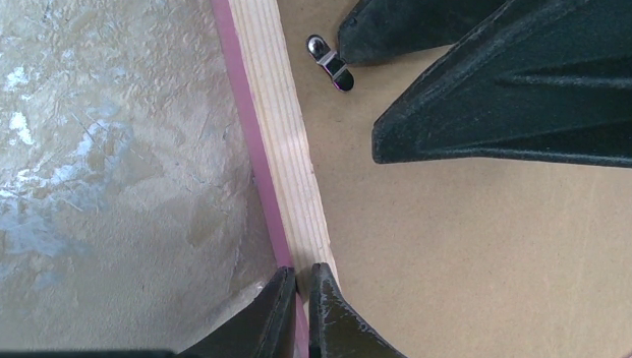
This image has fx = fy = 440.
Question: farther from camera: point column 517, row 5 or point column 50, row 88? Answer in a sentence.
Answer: I'd go with point column 50, row 88.

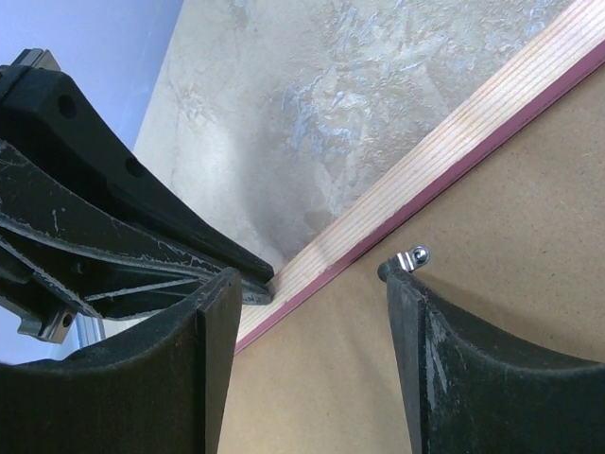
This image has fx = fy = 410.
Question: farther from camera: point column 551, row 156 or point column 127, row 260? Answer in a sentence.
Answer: I'd go with point column 127, row 260.

